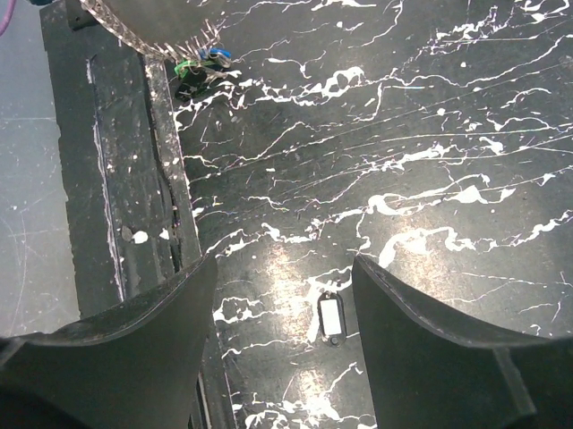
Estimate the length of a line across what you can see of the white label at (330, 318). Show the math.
Actual size ≈ 3.1 cm
Opposite edges: (328, 299), (333, 334)
Apparent size = √((333 - 328)² + (334 - 299)²) = 35 px
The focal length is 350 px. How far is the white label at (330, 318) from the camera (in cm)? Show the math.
Distance = focal length · actual size / apparent size = 350 · 3.1 / 35 = 31.0 cm
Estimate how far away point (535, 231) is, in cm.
28.6
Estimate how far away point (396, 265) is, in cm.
30.7
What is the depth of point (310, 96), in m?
0.349
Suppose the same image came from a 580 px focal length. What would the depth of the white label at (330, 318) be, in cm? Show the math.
Distance = focal length · actual size / apparent size = 580 · 3.1 / 35 = 51.4 cm
